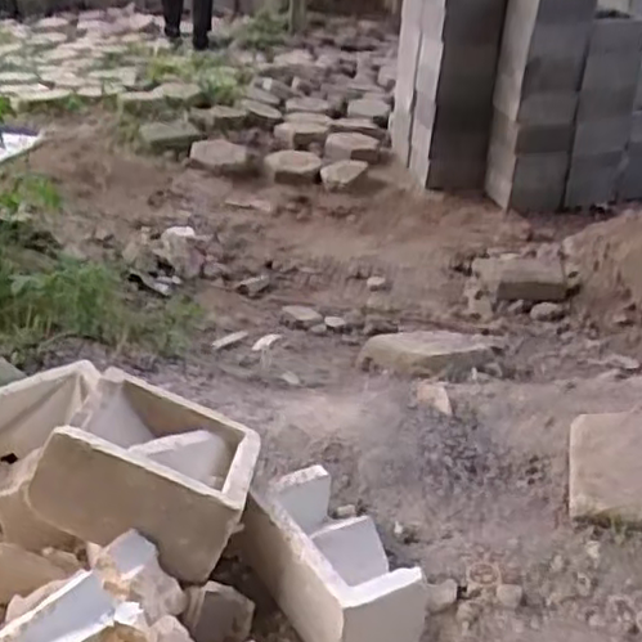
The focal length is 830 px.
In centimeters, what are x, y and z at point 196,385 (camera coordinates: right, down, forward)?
(-18.8, 9.7, 124.1)

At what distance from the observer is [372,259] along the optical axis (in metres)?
2.27

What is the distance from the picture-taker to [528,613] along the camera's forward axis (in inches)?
33.48

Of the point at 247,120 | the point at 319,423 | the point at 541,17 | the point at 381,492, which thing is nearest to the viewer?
the point at 381,492

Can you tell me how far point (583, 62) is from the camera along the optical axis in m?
2.44

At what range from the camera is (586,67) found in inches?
96.83

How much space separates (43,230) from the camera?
1886 millimetres

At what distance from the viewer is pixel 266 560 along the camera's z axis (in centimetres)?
89.1

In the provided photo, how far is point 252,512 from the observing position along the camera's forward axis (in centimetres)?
91.3

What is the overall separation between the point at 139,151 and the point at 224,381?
4.591 feet

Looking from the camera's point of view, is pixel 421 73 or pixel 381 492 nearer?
pixel 381 492

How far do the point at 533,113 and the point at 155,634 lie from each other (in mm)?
2112

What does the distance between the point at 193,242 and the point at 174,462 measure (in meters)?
1.43

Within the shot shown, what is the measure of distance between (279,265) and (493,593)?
1359mm

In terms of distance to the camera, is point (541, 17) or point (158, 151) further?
point (158, 151)

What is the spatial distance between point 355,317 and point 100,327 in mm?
733

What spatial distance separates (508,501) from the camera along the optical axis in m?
1.00

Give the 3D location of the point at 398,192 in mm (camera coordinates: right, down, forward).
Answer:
(263, -440, 2833)

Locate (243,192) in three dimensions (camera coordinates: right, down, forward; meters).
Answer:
(-0.235, -0.391, 2.519)

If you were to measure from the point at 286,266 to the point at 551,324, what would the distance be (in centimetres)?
67.5

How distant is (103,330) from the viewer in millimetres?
1348

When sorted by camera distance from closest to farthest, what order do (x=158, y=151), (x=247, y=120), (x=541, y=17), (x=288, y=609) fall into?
(x=288, y=609), (x=541, y=17), (x=158, y=151), (x=247, y=120)
